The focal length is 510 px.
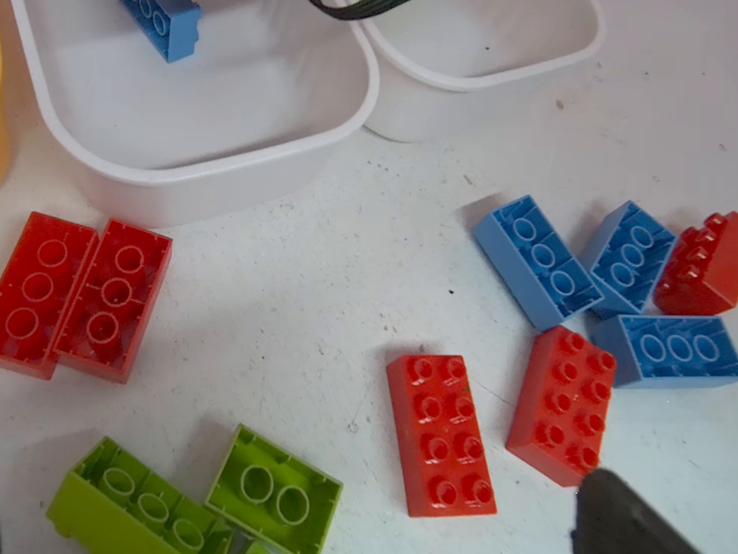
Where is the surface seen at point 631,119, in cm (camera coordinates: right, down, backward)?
(18.2, -10.9, -41.8)

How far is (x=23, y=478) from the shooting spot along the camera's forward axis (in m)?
0.187

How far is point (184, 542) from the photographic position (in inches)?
7.19

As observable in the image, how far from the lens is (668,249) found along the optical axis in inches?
13.41

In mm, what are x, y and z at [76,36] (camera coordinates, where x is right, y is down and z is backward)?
(-176, -137, -269)

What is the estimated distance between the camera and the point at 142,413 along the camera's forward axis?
215 millimetres

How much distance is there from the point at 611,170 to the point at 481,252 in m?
0.129

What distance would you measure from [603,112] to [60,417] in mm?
402

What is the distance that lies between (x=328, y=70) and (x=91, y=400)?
0.203 m

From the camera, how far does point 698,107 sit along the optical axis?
45.1cm

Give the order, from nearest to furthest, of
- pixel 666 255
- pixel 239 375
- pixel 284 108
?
1. pixel 239 375
2. pixel 284 108
3. pixel 666 255

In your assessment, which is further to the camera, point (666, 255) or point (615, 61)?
point (615, 61)

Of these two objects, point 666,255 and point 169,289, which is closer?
point 169,289

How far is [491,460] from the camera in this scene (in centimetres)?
27.2

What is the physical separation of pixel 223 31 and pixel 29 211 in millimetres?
168

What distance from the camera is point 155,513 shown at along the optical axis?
0.624ft

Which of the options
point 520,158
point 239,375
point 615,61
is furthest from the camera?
point 615,61

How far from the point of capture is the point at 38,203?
228 millimetres

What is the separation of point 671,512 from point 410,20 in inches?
12.31

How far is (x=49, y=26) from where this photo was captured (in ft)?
0.864

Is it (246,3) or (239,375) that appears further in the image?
(246,3)

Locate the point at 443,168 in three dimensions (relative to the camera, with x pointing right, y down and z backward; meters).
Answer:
(0.043, -0.065, -0.337)

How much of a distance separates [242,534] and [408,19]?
1.095 ft
